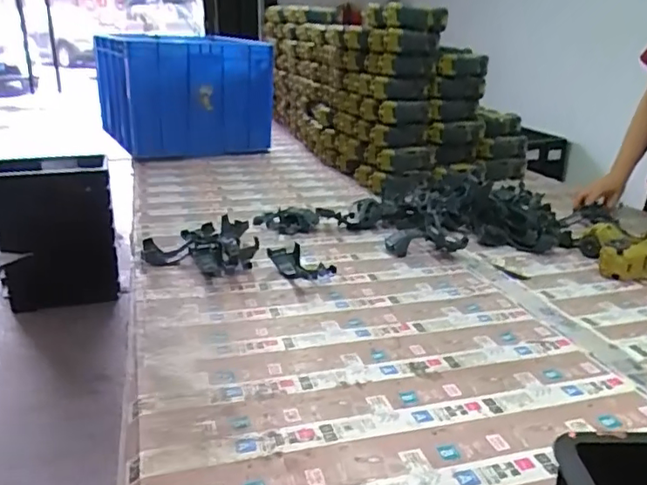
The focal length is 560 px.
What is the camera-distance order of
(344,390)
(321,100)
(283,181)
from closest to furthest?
(344,390), (283,181), (321,100)

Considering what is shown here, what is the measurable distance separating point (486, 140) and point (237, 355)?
120.9cm

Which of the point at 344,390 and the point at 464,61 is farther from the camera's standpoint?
the point at 464,61

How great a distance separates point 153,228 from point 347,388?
2.340 feet

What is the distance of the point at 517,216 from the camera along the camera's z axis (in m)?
1.16

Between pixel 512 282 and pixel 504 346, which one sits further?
pixel 512 282

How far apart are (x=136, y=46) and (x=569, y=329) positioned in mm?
1927

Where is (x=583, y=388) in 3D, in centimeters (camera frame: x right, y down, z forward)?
(30.5, 17.1, 65.8)

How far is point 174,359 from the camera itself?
70.3 centimetres

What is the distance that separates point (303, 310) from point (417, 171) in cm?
80.7

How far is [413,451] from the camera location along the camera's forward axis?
552 mm

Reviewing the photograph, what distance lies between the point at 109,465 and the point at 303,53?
1.58 meters

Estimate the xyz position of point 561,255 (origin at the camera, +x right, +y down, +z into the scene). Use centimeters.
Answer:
(46.7, 2.5, 110.2)

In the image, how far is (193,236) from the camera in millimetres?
1040

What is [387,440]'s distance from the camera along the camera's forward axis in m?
0.57

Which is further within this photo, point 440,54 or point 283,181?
point 283,181

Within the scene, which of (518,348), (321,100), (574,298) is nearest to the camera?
(518,348)

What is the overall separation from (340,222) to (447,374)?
600 mm

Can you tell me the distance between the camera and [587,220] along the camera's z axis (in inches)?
49.52

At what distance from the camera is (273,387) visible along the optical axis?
0.66 metres

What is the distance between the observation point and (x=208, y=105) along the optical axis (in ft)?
6.45

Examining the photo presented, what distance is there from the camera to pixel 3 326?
230.6 centimetres

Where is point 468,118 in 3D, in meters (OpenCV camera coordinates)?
(0.413, -0.353, 1.599)
